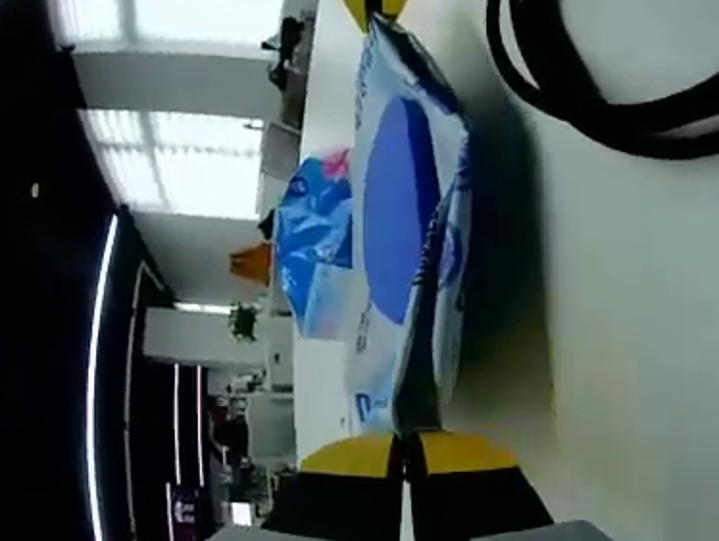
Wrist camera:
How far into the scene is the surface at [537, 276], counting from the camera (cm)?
12.6
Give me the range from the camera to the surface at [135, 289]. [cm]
458.6
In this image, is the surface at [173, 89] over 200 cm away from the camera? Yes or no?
Yes
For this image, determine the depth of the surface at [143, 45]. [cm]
229.6
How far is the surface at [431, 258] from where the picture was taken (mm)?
127
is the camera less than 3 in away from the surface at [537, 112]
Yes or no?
No
